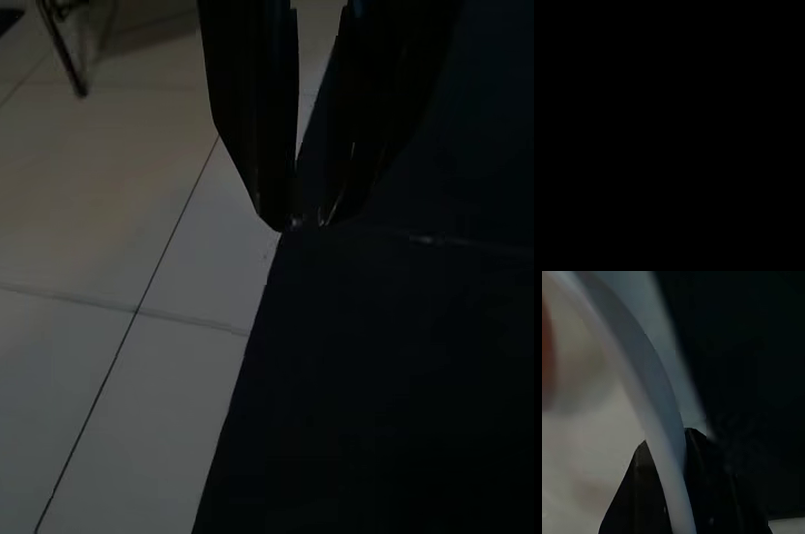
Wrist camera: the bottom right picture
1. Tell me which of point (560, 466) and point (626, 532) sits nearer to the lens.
point (626, 532)
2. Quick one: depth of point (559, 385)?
13.5 cm
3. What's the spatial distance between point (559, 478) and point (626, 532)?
9.1 cm
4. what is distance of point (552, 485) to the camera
15.2 cm
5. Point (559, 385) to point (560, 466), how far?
3.3 cm
